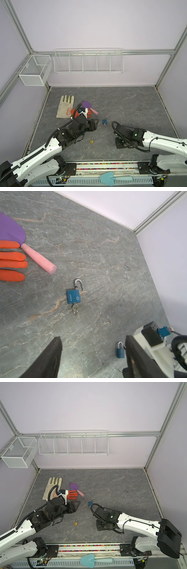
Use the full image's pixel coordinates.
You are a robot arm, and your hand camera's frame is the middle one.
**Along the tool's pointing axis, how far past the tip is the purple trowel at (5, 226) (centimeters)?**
24.0 cm

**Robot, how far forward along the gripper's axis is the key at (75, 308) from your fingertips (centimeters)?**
17.8 cm

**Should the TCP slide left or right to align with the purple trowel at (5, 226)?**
left

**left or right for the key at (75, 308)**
left

